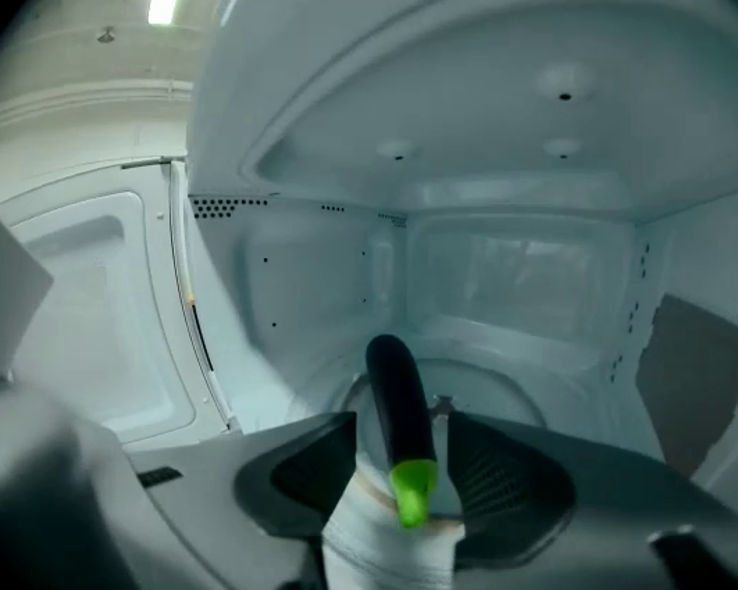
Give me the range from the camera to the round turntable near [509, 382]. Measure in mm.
169 millimeters
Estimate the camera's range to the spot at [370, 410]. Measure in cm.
15.2 centimeters
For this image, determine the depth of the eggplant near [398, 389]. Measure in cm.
12.3 centimeters
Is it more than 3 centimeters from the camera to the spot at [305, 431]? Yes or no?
Yes
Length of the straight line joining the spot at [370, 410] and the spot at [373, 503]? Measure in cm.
7.3 centimeters
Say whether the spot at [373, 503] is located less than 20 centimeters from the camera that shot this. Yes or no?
Yes
